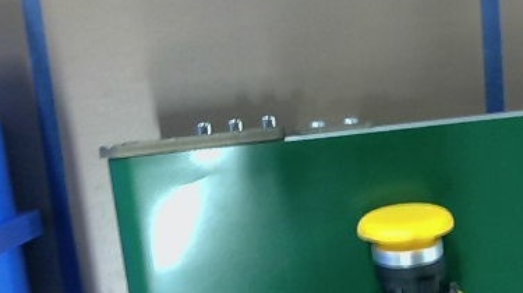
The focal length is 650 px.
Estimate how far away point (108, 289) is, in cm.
36.0
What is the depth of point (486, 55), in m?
0.344
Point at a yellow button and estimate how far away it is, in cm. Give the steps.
Pixel: (403, 226)
Endpoints: (357, 226), (452, 226)
Span in the image = 452 - 357 = 95 px
Real span ≈ 4.0 cm
Depth = focal length * real span / span in the image = 650 * 4.0 / 95 = 27.4 cm
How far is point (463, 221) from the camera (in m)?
0.286
